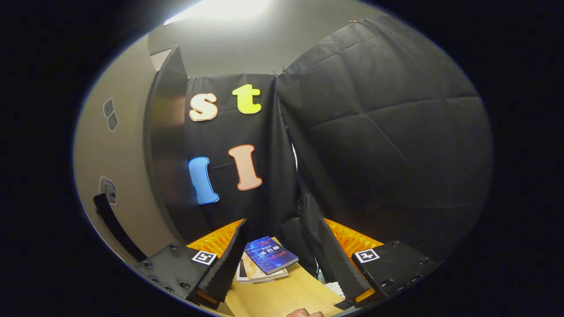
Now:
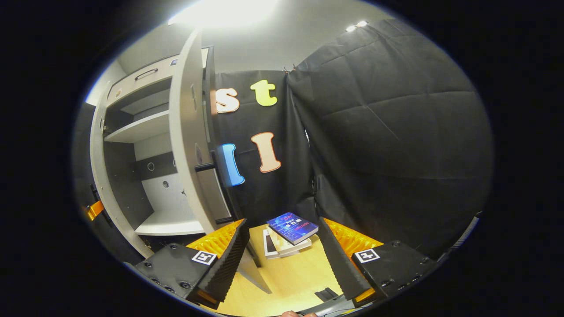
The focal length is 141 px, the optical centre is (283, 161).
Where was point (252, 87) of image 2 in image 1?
[234, 92]
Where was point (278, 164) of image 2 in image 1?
[259, 181]
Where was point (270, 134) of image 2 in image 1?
[251, 147]
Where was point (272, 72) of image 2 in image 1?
[259, 76]
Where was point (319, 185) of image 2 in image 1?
[306, 205]
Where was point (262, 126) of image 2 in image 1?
[242, 137]
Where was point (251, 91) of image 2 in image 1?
[232, 97]
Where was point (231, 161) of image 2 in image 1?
[204, 177]
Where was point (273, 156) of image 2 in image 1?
[253, 173]
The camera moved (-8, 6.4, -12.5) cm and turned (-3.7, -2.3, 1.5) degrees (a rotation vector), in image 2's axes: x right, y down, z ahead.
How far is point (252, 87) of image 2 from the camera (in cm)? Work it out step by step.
Same point in image 1: (234, 92)
Lens distortion: too large to triangulate
Estimated depth: about 94.2 cm
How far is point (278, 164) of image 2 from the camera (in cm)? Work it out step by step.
Same point in image 1: (259, 181)
Lens distortion: small
Without the rotation = (259, 181) rotated by (3.7, 2.3, -1.5) degrees = (265, 172)
Shift in x = 265 - 278 = -13 px
Pixels from centre = 265 - 283 = -18 px
Depth = (focal length * move right - pixels from centre * move ahead) / shift = (141 * (-8) - (-18) * (-12.5)) / (-13) = (-1128 - 225) / (-13) = -1353 / (-13) = 104.1 cm
